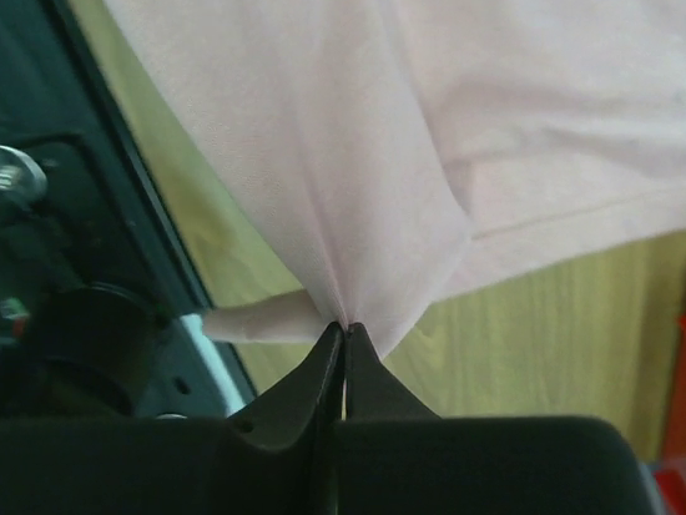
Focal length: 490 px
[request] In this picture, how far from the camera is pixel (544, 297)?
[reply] Looks like 292 millimeters.
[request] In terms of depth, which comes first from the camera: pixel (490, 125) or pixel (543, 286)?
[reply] Pixel (490, 125) is in front.
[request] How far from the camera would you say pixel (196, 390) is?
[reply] I'd say 308 millimeters.
